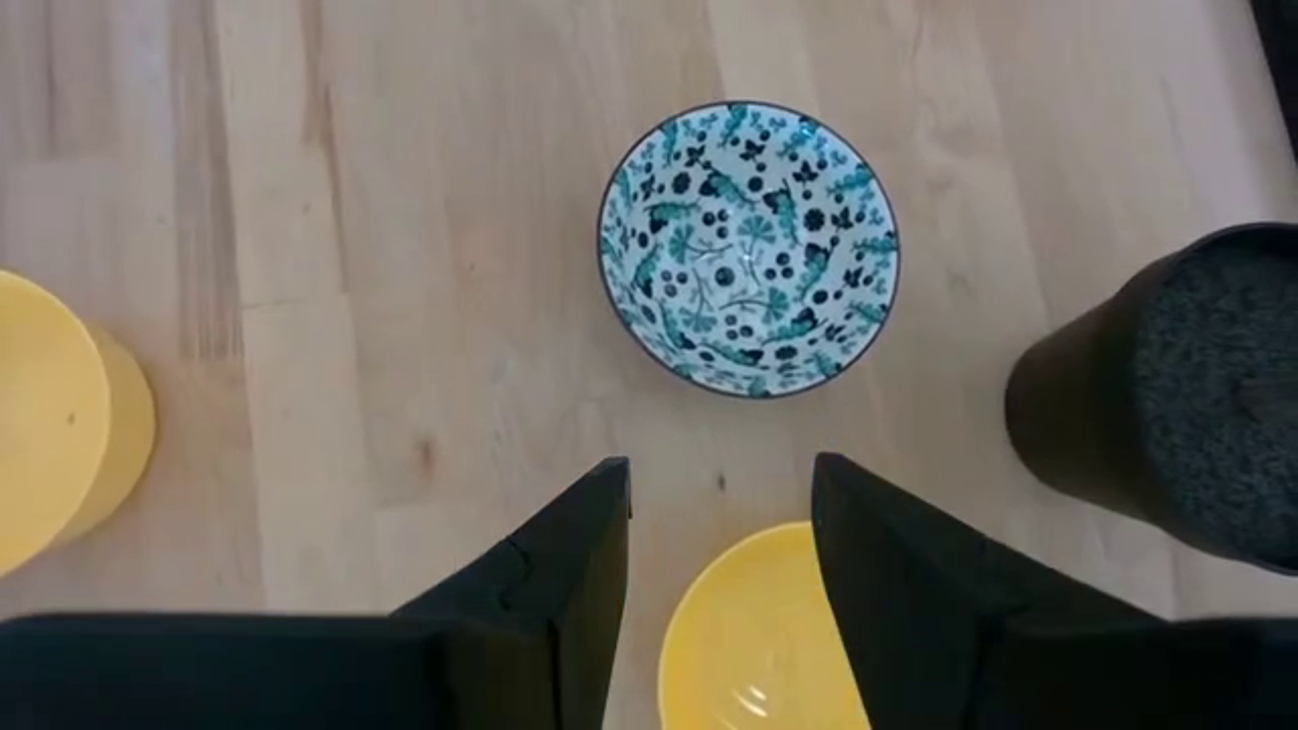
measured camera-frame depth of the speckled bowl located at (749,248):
30.2 cm.
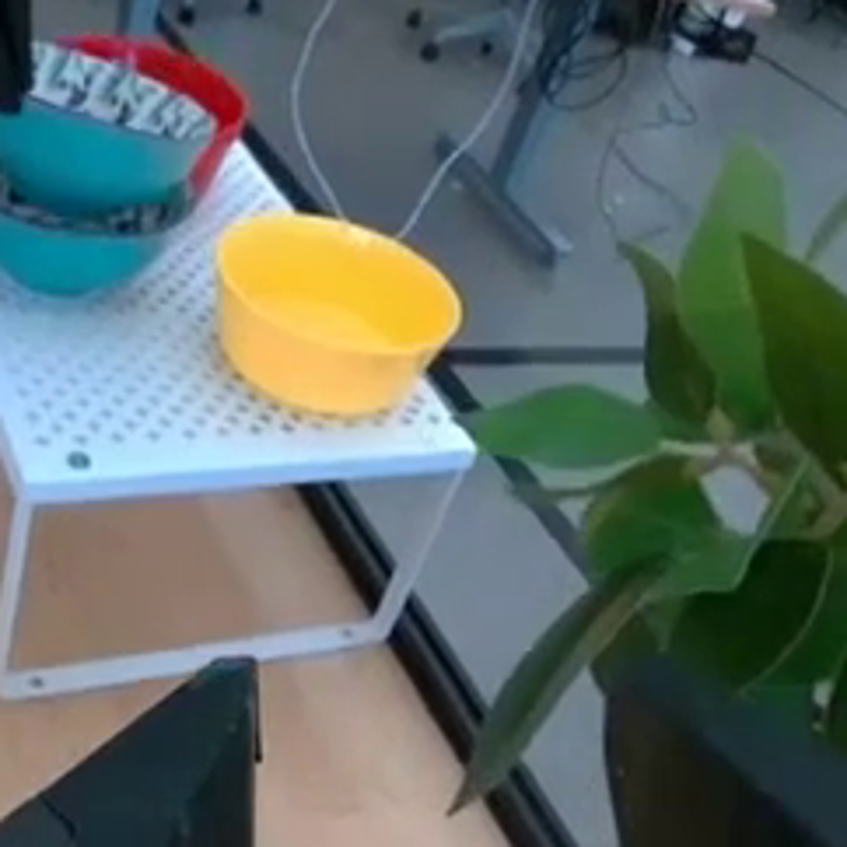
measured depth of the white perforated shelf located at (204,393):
51.5 cm.
